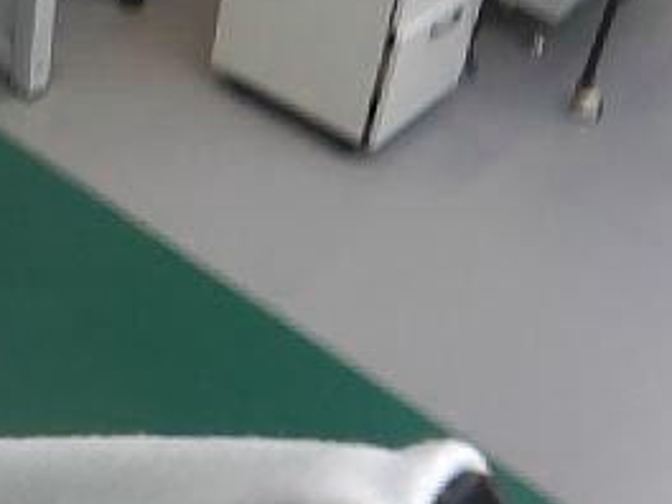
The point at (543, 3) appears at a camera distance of 10 ft.
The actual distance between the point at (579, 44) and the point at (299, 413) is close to 9 ft.
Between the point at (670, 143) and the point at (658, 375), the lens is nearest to the point at (658, 375).
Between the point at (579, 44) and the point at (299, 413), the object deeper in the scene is the point at (579, 44).
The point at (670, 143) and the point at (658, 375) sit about 3 ft from each other.
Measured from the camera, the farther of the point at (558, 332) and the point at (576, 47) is the point at (576, 47).
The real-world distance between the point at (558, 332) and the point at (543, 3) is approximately 4 ft.
